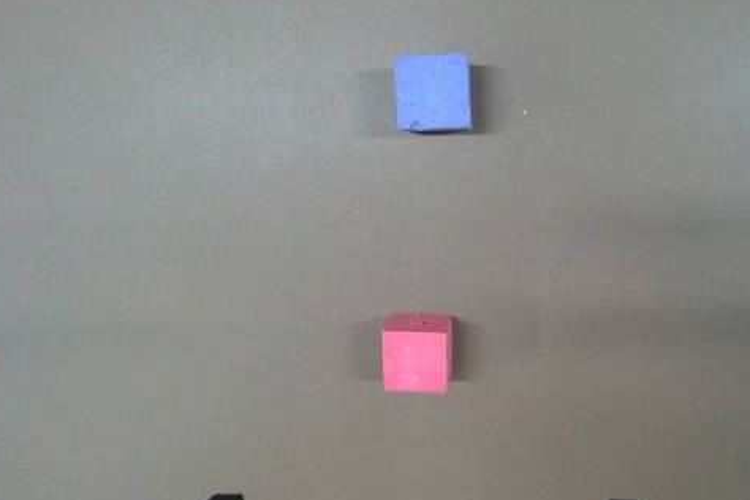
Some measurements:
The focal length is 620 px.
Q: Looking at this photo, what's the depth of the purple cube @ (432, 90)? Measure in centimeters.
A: About 51.1 cm.
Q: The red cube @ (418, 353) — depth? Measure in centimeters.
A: I'd say 56.8 cm.
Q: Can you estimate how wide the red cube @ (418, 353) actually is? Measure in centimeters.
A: Best guess: 6.6 cm.
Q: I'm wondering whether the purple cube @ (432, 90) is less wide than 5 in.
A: yep
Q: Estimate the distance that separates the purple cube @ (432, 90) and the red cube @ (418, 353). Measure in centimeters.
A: Roughly 23.1 cm.
